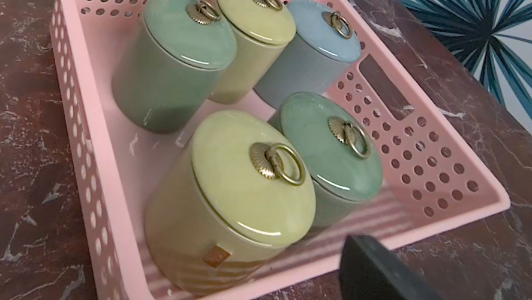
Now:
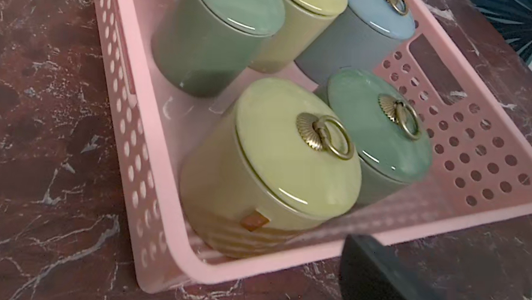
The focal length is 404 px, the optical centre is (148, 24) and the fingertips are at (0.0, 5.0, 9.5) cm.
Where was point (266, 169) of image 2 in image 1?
[223, 202]
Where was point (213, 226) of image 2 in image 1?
[179, 266]
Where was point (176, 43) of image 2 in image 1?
[134, 82]
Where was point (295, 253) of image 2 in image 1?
[260, 283]
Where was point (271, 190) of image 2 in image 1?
[229, 223]
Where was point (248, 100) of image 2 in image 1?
[202, 134]
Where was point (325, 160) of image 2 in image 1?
[279, 188]
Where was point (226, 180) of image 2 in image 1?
[186, 218]
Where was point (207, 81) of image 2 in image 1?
[169, 117]
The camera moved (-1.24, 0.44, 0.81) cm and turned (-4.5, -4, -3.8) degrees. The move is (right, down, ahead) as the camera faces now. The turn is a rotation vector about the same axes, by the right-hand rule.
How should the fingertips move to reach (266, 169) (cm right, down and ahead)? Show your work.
Same point in image 1: (223, 202)
Lens distortion: small
With the camera's turn undone = (223, 202) rotated by (4.5, 4, 3.8) degrees = (239, 173)
Disparity in x = 239 - 266 = -27 px
Pixels from centre = 239 - 148 = 91 px
Depth = (focal length * move right - pixels from centre * move ahead) / disparity = (404 * (-1.24) - 91 * 0.81) / (-27) = (-500.96 - 73.71) / (-27) = -574.67 / (-27) = 21.3 cm
Right of the camera: about 6.2 cm
Down from the camera: about 7.2 cm
Offset = (right, down, depth) - fingertips = (6.2, 7.2, 21.3) - (0.0, 5.0, 9.5) = (6.2, 2.2, 11.8) cm
If I closed now, would that point be between the fingertips? no
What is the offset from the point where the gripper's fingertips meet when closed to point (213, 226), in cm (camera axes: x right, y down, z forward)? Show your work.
Same point in image 1: (179, 266)
Lens distortion: small
With the camera's turn undone = (179, 266) rotated by (4.5, 4, 3.8) degrees = (191, 228)
Disparity in x = 191 - 213 = -22 px
Pixels from centre = 191 - 148 = 43 px
Depth = (focal length * move right - pixels from centre * move ahead) / disparity = (404 * (-1.24) - 43 * 0.81) / (-22) = (-500.96 - 34.83) / (-22) = -535.79 / (-22) = 24.4 cm
Right of the camera: about 3.9 cm
Down from the camera: about 11.4 cm
Offset = (right, down, depth) - fingertips = (3.9, 11.4, 24.4) - (0.0, 5.0, 9.5) = (3.9, 6.4, 14.9) cm
If I closed now, would that point be between the fingertips? no
